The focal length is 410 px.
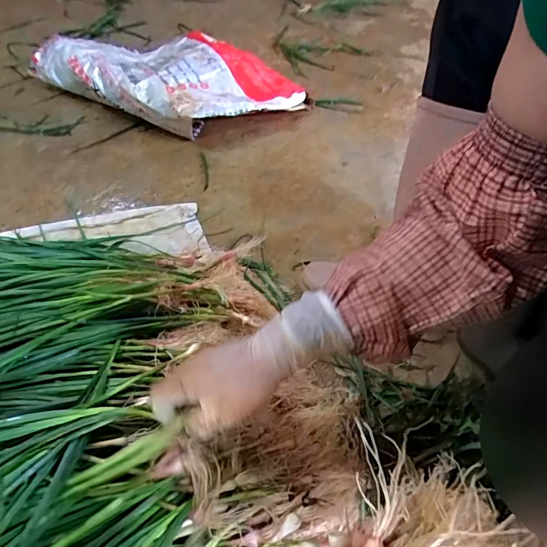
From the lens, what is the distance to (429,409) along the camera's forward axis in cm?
51.6

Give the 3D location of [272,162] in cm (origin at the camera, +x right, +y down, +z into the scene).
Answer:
(-0.2, -25.7, 94.9)

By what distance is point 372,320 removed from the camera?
1.089ft

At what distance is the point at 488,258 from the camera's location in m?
0.32

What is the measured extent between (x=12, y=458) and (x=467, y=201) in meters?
0.44

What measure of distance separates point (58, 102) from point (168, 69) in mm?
350

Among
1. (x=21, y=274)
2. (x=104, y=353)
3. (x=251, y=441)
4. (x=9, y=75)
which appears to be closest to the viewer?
(x=251, y=441)

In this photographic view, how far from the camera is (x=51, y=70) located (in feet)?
3.47

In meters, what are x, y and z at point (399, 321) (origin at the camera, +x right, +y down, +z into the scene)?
(0.104, 0.040, 0.338)

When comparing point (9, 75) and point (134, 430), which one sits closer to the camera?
point (134, 430)

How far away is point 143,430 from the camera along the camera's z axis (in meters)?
0.42

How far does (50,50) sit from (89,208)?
0.54m

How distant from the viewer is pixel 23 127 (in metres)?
0.98

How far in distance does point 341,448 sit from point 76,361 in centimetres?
33.3

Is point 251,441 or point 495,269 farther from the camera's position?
point 251,441

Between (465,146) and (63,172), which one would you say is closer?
(465,146)

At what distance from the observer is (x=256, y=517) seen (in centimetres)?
39.8

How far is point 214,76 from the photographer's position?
1.02 meters

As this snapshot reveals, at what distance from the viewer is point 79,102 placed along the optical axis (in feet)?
3.66

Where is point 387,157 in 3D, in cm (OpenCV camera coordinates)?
(26.9, -27.2, 96.2)

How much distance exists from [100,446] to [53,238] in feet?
1.55

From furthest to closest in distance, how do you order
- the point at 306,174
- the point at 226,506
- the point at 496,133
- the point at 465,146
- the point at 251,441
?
the point at 306,174, the point at 251,441, the point at 226,506, the point at 465,146, the point at 496,133

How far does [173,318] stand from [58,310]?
5.85 inches
